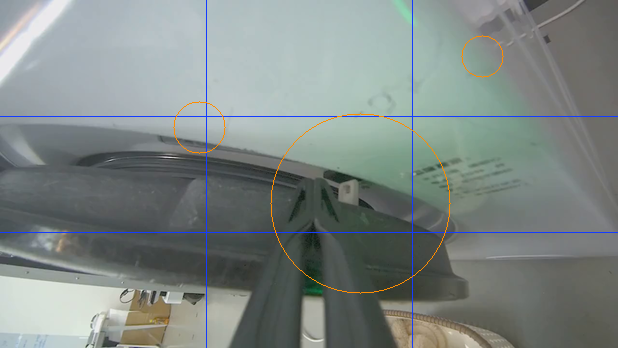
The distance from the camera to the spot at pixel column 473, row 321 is 445 mm.
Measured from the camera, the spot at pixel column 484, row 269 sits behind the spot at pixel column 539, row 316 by 84 mm.
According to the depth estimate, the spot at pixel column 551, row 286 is 377 mm from the camera.
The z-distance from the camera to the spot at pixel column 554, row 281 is 376 mm.
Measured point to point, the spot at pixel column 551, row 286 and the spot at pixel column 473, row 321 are 149 mm apart.
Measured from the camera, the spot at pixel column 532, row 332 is 379 mm away.
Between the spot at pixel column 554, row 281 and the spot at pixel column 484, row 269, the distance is 107 mm.
